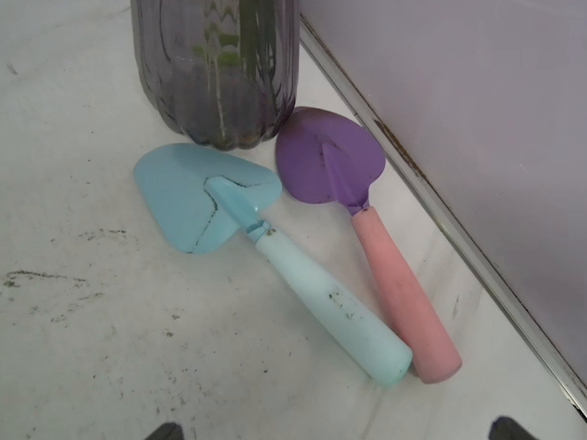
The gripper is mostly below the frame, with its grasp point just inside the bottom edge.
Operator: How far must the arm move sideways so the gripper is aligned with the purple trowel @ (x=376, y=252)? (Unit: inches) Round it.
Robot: right: 1 in
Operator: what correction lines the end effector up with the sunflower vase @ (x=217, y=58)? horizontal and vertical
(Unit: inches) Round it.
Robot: left: 3 in and up: 4 in
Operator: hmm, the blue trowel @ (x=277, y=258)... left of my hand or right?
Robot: left
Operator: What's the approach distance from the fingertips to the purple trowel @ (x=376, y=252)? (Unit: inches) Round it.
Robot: 4 in
